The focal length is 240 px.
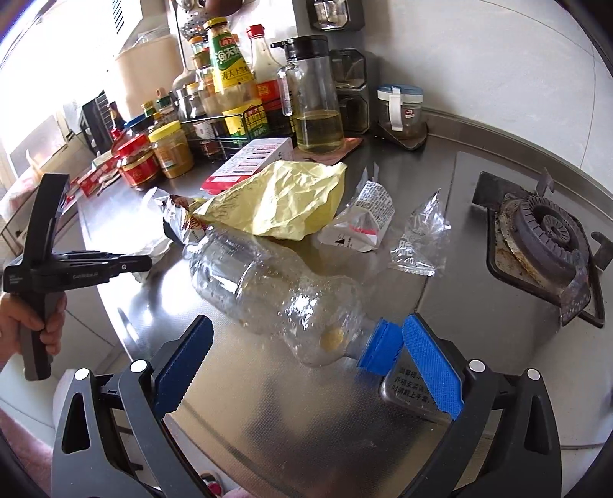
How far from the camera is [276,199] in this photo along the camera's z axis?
0.494 ft

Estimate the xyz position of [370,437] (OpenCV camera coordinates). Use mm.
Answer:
(39, 113, 106)

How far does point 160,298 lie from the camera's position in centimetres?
20.4

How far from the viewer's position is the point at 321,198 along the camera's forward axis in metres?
0.145

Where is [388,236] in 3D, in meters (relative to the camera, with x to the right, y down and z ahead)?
(0.079, -0.015, 0.219)

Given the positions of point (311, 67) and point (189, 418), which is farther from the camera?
point (311, 67)

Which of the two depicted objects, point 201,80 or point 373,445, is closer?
point 373,445

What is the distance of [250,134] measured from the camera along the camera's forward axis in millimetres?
330

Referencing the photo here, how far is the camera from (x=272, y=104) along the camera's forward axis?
34.2cm

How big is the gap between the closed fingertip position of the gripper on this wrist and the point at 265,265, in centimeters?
4.0

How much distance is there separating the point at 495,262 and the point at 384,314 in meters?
0.117

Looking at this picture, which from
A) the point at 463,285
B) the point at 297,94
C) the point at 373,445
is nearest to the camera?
the point at 373,445

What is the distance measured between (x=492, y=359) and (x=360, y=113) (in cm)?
42.8

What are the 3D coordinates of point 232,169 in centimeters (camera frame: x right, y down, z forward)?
(-8.0, -9.0, 23.7)

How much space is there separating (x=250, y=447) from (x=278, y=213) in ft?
0.510

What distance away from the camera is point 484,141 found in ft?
1.073

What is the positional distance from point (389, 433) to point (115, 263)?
0.272 metres

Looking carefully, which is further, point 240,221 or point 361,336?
point 240,221

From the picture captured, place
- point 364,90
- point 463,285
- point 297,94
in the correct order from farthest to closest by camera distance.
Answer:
point 364,90, point 297,94, point 463,285

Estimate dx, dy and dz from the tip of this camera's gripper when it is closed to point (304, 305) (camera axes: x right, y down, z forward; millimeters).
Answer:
(-2, -8, -5)

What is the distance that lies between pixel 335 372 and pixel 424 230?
0.152 meters

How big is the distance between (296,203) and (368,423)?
14.7 centimetres

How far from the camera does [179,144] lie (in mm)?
380

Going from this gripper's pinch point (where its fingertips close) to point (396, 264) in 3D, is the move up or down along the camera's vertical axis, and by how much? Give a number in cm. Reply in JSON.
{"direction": "up", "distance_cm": 2.8}

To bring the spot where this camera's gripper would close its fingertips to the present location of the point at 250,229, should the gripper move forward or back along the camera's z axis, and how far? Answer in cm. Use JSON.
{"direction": "forward", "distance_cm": 3.1}

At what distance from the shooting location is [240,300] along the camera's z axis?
137mm

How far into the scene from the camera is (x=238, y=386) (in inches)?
5.55
